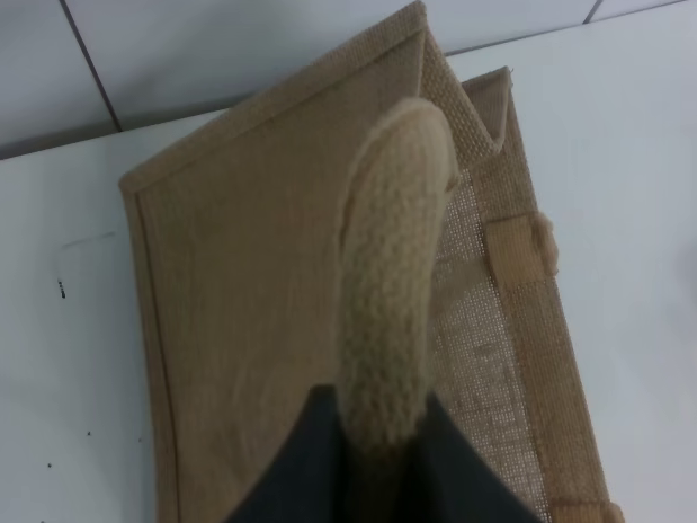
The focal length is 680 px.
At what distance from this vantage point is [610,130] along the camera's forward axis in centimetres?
48.7

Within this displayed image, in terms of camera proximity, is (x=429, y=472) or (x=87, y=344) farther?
(x=87, y=344)

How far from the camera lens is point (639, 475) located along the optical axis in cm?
43.6

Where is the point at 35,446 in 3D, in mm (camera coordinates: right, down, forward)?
(-199, 118, 438)

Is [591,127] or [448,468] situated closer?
[448,468]

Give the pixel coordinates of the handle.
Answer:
(391, 276)

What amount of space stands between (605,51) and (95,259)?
0.393 m

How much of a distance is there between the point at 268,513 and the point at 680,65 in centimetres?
52.3

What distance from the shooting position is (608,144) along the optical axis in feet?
1.588

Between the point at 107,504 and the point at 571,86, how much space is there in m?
0.423

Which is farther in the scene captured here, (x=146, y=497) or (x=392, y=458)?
(x=146, y=497)

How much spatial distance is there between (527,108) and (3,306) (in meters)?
0.380

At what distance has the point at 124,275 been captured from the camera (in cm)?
47.0

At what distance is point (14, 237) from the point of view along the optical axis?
1.536 feet

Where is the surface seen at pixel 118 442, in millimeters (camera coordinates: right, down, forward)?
(-148, 117, 444)

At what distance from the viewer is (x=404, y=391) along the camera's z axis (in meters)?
0.096

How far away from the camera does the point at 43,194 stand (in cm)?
47.8

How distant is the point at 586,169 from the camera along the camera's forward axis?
0.477 m
